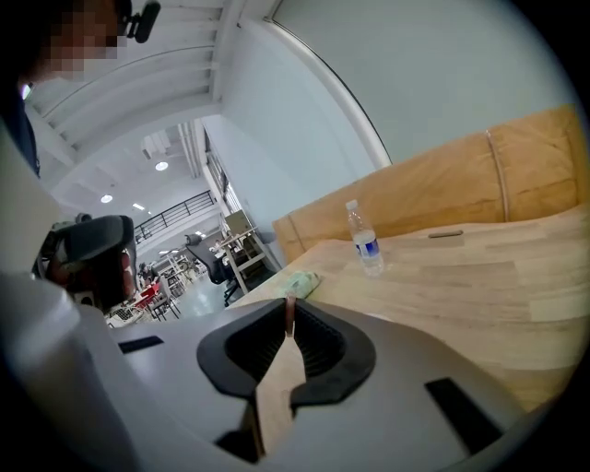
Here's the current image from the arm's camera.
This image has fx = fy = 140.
I'd like the distance from the camera to the surface at (204, 218). Answer: I'd say 5.99 m.
how far away is the bottle @ (364, 241) from the camera in this shot Answer: I'd estimate 0.35 m.
Can you tell how far the thin reddish shrimp @ (289, 318) is from the camera? Answer: Roughly 0.10 m from the viewpoint.
Of the pale green wipes @ (297, 281) and the surface at (266, 244), which lies nearer to the camera? Answer: I'd say the pale green wipes @ (297, 281).
At what distance from the camera does the surface at (249, 207) appear? Answer: Somewhere near 2.25 m.
At what distance from the camera does the surface at (192, 159) appear? Answer: 4.78 m or so.
